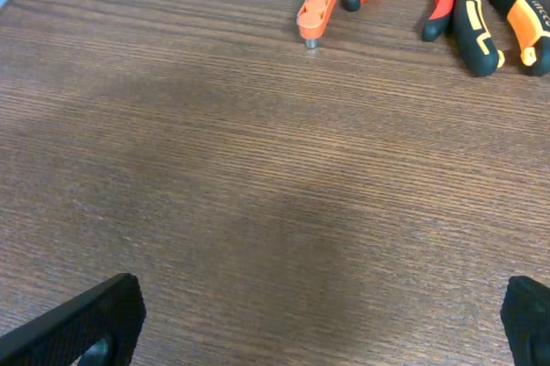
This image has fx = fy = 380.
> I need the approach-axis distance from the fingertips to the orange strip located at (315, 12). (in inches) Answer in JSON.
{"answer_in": 7.0}
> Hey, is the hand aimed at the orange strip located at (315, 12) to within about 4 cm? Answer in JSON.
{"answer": false}
